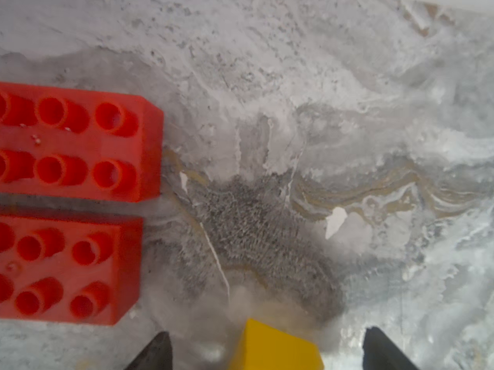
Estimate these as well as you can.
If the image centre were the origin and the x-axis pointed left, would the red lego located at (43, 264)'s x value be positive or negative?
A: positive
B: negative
A
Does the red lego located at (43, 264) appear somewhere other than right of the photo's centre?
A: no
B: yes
B
